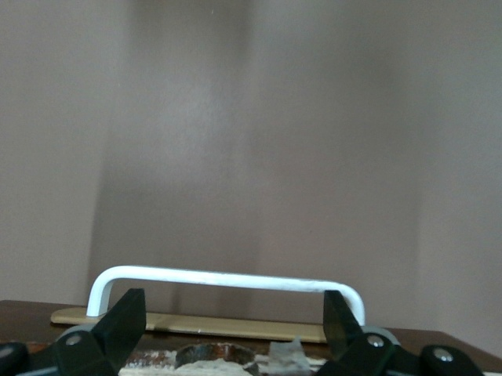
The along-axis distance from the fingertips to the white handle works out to 1.0 inches.
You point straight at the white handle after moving 2.5 inches to the left and 0.4 inches up.
